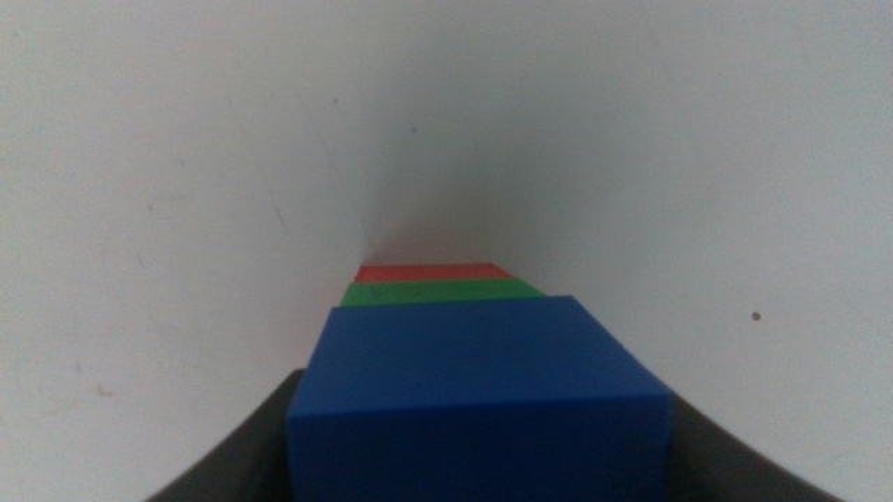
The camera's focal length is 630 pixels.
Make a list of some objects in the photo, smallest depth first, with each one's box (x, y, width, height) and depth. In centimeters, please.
green block: [340, 277, 204, 30], 17.9 cm
red block: [354, 264, 158, 18], 21.7 cm

